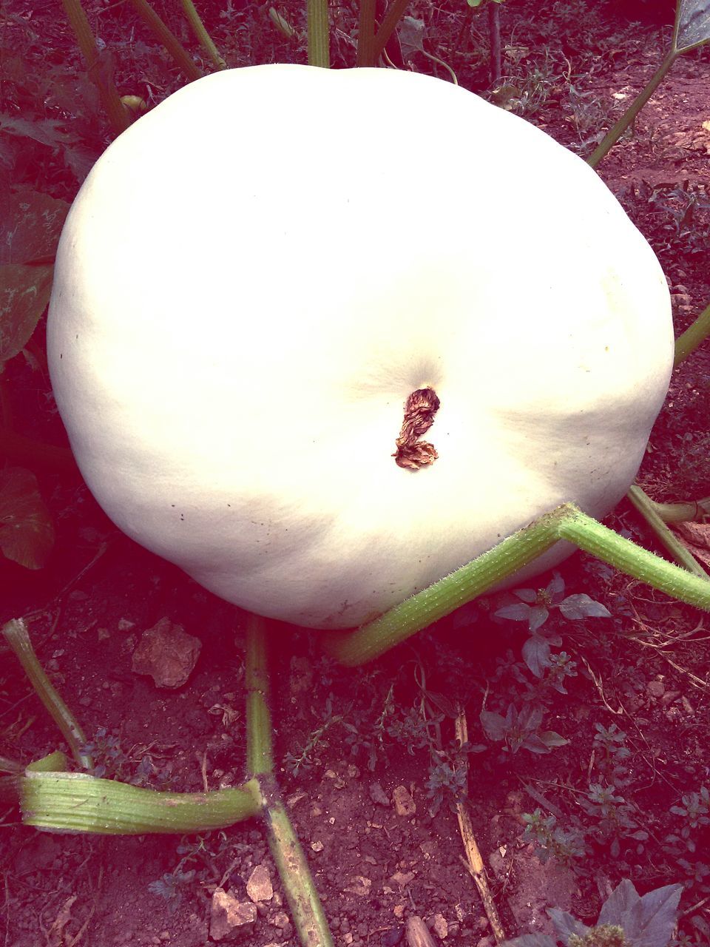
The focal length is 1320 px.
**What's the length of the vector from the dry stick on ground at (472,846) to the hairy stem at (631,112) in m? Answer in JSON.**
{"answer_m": 0.595}

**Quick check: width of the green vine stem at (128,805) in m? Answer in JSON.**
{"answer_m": 0.030}

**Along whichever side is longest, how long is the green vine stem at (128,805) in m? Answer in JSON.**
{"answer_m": 0.144}

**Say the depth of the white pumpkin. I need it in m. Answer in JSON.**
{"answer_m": 0.791}

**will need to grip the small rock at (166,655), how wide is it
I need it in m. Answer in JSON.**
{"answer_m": 0.046}

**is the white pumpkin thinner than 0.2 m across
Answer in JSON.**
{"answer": false}

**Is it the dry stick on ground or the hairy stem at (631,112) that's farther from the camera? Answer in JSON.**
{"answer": "hairy stem"}

